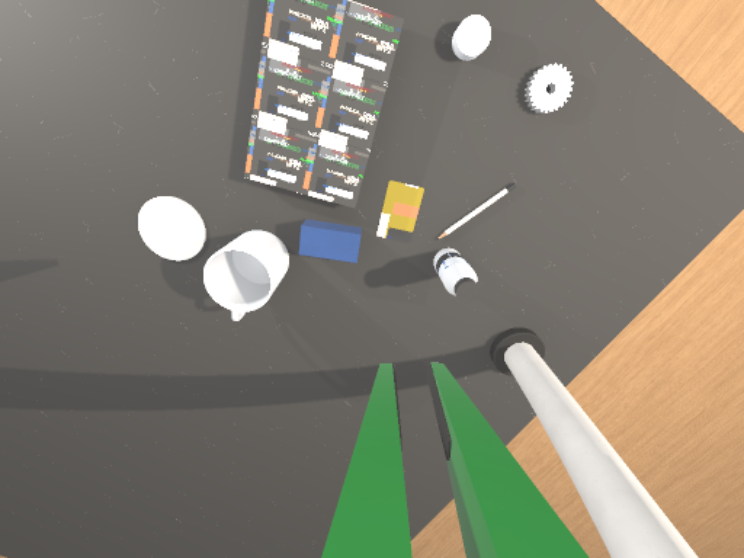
(1) How far to the side of the end effector does the bottle at (x=457, y=275) lie?
Solution: 9.4 cm right
(2) Starting from the current fingertip position, how should the arm move in the gripper frame to reach the cylinder at (x=471, y=37)?
Solution: 10.3 cm right, then 21.7 cm up, then 37.5 cm forward
(3) sideways move needed to align with the block at (x=330, y=240)?
Solution: 7.8 cm left
(4) Should the end effector go left or right so it's aligned with the pencil at (x=478, y=209)?
Solution: right
(5) Straight-line distance, gripper fingertips to the spot at pixel (x=414, y=199)?
Solution: 40.7 cm
(6) how far is the book at (x=320, y=95) off the gripper centerline, left or right?
Solution: 8.4 cm left
